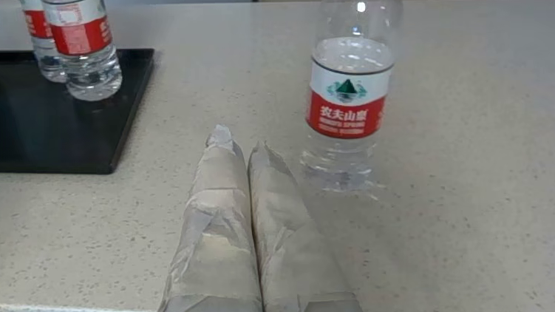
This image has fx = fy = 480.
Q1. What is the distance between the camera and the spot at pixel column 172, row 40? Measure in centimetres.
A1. 65.7 centimetres

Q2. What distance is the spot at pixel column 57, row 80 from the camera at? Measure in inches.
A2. 21.9 inches

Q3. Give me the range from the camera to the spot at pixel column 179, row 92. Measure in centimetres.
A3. 55.4 centimetres

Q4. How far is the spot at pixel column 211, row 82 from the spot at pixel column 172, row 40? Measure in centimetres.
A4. 13.1 centimetres

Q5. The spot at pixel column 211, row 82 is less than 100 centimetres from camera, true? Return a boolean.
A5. true

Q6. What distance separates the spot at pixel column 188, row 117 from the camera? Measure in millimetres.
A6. 510 millimetres

